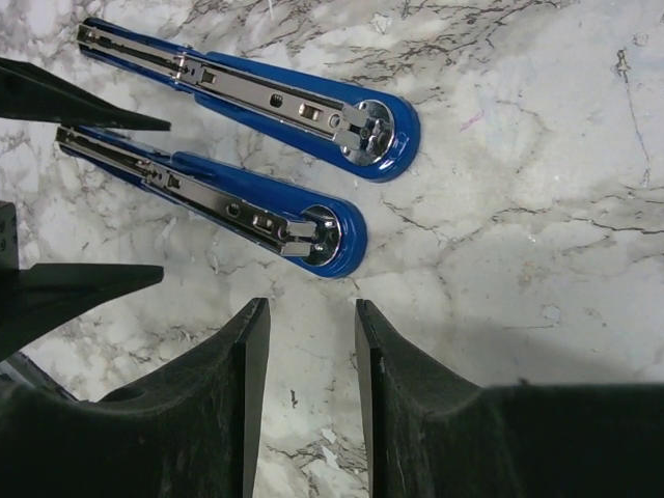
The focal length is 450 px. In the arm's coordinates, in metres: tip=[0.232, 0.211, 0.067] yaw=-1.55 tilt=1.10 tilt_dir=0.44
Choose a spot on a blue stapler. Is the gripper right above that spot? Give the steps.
Blue stapler: at (348, 123)
Going straight down, the gripper lands at: (399, 302)
Gap right in the picture: about -0.003 m
Gap up in the picture: about 0.070 m
Picture right, in the arm's axes = (cos(yaw), sin(yaw)) = (cos(-1.55), sin(-1.55)) = (0.021, -1.000)
Picture up, in the arm's axes = (-sin(yaw), cos(yaw)) = (1.000, 0.021)
Move = gap right * picture right + gap up * picture up = -0.003 * (0.021, -1.000) + 0.070 * (1.000, 0.021) = (0.070, 0.004) m
Goal = tip + move = (0.232, 0.211) + (0.070, 0.004) = (0.302, 0.215) m
Length of the move = sqrt(0.070^2 + 0.004^2) = 0.070 m
Lined up (within 0.02 m)? 0.070 >= 0.02, so no
